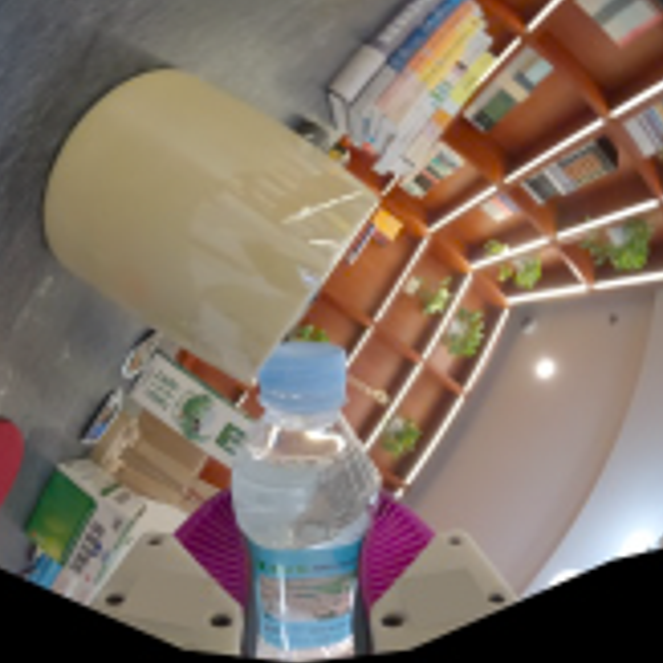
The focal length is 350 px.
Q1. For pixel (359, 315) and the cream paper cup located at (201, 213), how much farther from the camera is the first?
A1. 7.5 feet

